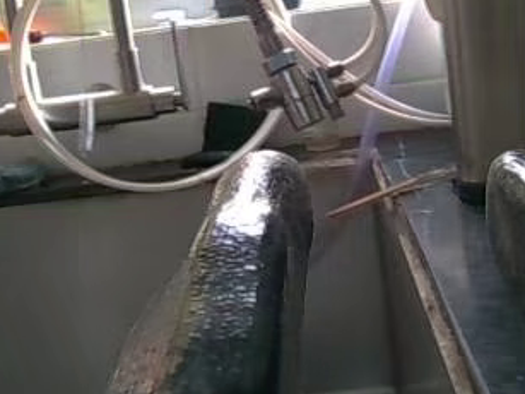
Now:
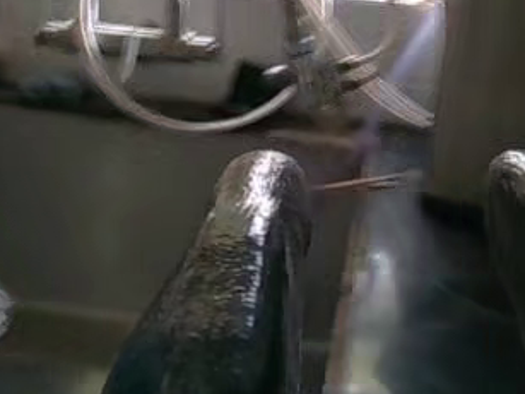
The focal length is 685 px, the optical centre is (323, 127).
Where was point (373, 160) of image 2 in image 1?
[384, 170]
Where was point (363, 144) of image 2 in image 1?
[366, 159]
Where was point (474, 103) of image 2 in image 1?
[498, 70]
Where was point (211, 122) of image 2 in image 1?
[193, 175]
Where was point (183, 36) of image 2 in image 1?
[142, 88]
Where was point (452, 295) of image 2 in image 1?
out of view
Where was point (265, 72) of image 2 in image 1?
[239, 109]
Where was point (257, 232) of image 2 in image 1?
on the gripper
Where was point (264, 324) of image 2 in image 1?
on the gripper
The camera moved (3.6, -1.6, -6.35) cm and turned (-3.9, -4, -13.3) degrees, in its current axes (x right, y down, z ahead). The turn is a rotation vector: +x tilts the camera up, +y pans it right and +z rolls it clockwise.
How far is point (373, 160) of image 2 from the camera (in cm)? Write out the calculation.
In image 1: (384, 170)
Lens distortion: small
With the camera's turn undone = (384, 170) rotated by (3.9, 4, 13.3) degrees = (426, 142)
Disparity in x = 426 - 373 = 53 px
Pixels from centre = 426 - 323 = 103 px
Depth = (focal length * move right - pixels from centre * move ahead) / disparity = (685 * 3.6 - 103 * (-6.35)) / 53 = (2466 - (-654.05)) / 53 = 3120.05 / 53 = 58.9 cm
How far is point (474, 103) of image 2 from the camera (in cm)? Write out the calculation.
In image 1: (498, 70)
Lens distortion: small
With the camera's turn undone = (498, 70) rotated by (3.9, 4, 13.3) degrees = (565, 70)
Disparity in x = 565 - 474 = 91 px
Pixels from centre = 565 - 323 = 242 px
Depth = (focal length * move right - pixels from centre * move ahead) / disparity = (685 * 3.6 - 242 * (-6.35)) / 91 = (2466 - (-1536.7)) / 91 = 4002.7 / 91 = 44.0 cm
